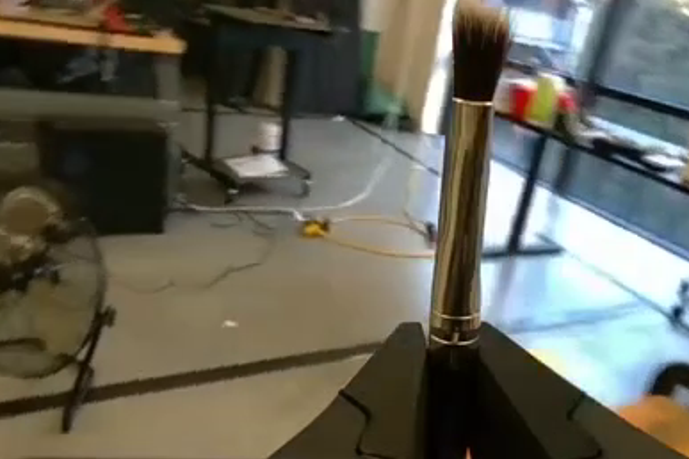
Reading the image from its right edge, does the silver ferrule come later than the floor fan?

No

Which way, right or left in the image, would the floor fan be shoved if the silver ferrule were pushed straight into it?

Left

